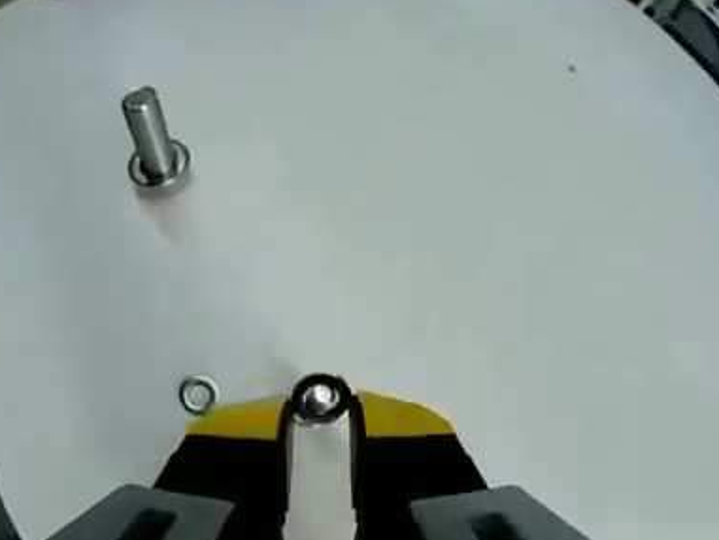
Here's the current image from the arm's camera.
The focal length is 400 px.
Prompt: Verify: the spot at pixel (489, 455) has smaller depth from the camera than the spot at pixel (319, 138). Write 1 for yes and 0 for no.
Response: 1

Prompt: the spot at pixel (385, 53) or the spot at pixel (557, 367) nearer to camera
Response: The spot at pixel (557, 367) is nearer.

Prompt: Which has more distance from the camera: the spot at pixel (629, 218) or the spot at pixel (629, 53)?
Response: It would be the spot at pixel (629, 53).

